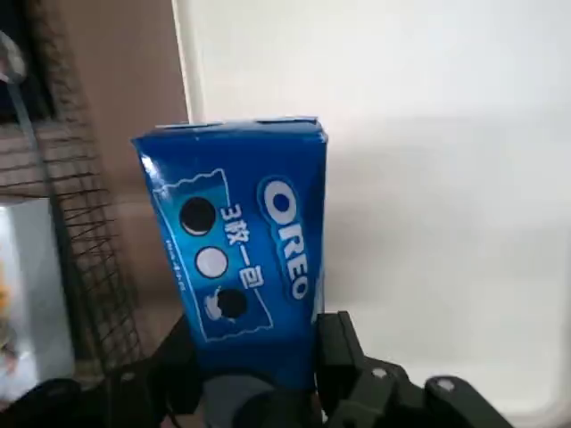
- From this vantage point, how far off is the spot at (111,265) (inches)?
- Around 11.1 in
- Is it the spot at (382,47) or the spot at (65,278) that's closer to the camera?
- The spot at (382,47)
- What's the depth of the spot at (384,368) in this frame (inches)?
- Around 4.1 in
